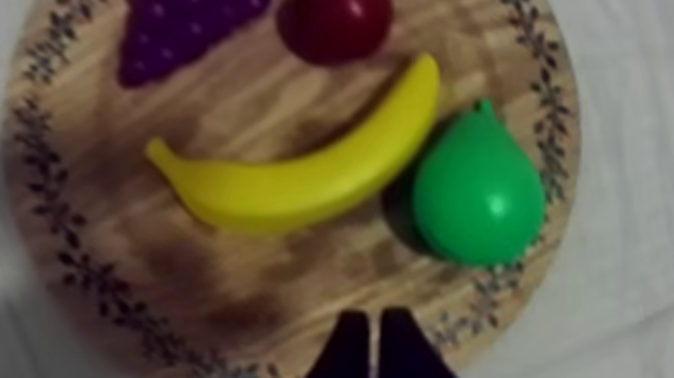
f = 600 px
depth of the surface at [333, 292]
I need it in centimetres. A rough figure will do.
32 centimetres
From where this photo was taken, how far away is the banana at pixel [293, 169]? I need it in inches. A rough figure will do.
11 inches
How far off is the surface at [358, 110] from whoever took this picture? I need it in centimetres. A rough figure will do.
33 centimetres
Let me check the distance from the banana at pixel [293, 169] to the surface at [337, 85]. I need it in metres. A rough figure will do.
0.07 metres
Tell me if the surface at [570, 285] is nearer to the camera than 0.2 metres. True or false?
False
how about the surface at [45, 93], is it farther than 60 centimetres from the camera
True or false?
False
